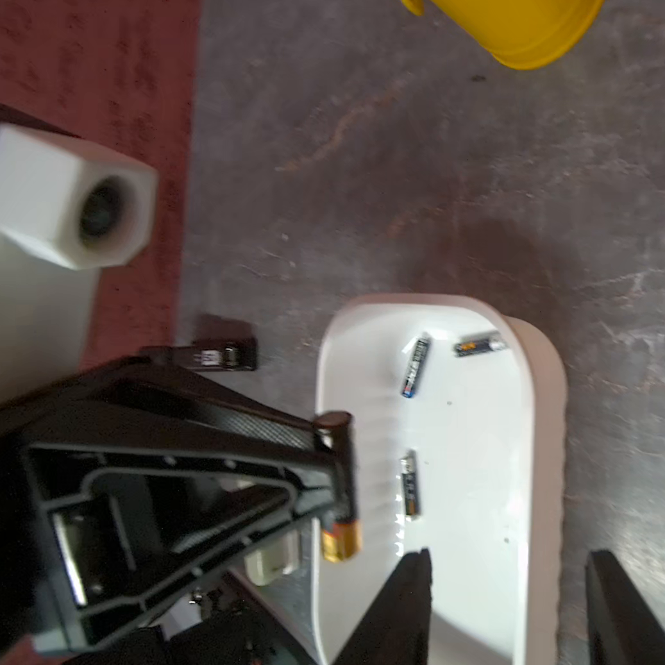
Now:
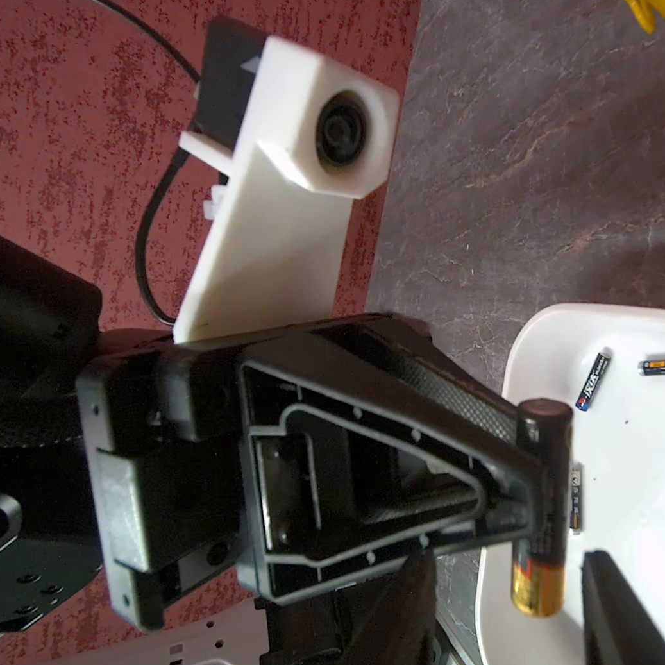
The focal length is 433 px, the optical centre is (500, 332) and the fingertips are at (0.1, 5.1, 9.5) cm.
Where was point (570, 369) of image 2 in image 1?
[392, 358]
